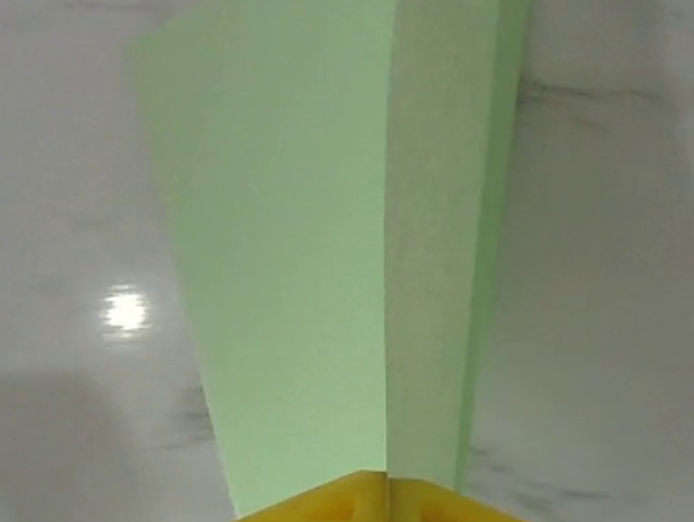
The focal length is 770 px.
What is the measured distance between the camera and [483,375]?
0.159m

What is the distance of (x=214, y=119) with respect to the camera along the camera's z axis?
0.541 ft

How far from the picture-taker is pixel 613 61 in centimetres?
14.8

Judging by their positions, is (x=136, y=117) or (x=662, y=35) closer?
(x=662, y=35)

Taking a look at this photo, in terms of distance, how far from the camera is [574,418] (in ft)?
0.509

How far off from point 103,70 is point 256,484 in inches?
3.88

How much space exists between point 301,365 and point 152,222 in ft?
0.176

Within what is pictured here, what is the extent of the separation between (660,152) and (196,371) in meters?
0.109

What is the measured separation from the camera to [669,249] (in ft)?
0.487

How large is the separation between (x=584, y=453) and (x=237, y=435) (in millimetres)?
74

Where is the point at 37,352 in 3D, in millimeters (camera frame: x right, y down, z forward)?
(-72, 21, 182)

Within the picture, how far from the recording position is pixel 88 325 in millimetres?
179

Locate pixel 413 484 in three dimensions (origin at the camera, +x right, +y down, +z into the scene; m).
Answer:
(0.008, 0.025, 0.088)

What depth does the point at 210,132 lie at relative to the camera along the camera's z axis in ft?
0.542

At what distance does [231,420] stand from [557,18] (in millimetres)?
110

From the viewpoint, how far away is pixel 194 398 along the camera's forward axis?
0.174 meters

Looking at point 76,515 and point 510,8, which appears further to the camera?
point 76,515

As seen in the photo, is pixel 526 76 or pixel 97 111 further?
pixel 97 111

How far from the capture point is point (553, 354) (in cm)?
15.5

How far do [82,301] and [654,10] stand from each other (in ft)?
0.455

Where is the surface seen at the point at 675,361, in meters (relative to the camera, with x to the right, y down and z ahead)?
(0.065, 0.020, 0.150)
